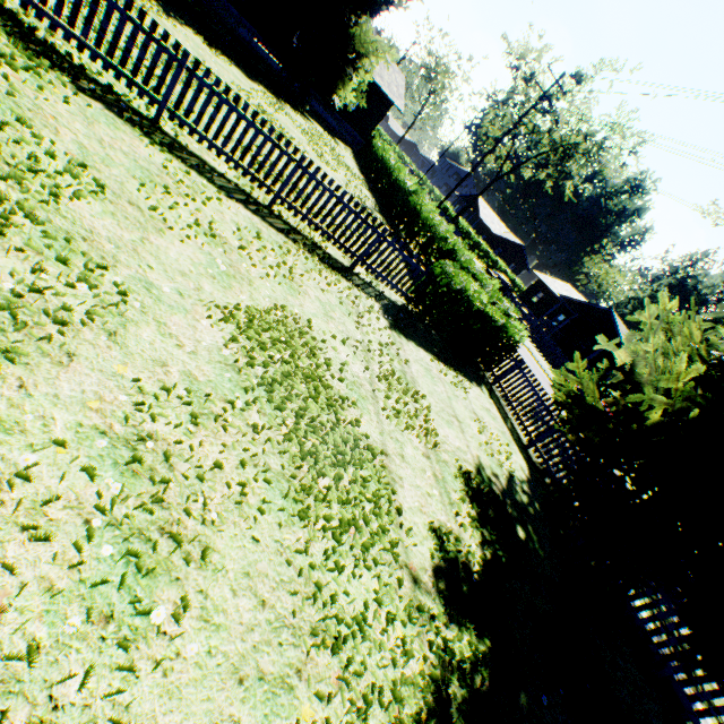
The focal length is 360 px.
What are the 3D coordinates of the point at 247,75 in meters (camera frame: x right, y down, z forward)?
(-5.56, -13.88, 17.52)

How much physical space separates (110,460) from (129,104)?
7176 mm

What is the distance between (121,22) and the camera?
6.05 metres

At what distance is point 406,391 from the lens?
7020 mm

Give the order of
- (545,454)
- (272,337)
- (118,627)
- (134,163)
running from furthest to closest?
(545,454), (134,163), (272,337), (118,627)

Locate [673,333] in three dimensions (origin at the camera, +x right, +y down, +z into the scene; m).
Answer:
(6.55, -0.61, 7.61)

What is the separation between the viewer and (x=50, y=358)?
2848 mm

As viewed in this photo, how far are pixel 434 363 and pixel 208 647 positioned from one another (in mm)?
7835

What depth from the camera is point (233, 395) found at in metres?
3.92

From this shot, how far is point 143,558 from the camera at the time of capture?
8.01 feet

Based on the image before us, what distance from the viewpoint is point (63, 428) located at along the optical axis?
261 cm

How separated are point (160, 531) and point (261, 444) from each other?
1282 mm

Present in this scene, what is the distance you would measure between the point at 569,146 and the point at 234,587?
176 ft

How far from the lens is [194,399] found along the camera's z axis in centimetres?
353

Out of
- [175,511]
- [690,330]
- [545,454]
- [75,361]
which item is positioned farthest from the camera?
[545,454]

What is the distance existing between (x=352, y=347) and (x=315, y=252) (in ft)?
9.37

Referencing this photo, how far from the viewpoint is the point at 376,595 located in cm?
356

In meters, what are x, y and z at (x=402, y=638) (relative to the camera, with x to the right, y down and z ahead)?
(0.38, 2.62, 3.43)

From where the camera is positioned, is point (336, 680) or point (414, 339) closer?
point (336, 680)

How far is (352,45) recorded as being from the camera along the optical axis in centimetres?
2078

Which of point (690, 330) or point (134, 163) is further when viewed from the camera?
point (690, 330)

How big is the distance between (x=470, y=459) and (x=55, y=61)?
31.8 feet

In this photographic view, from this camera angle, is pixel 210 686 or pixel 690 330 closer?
pixel 210 686
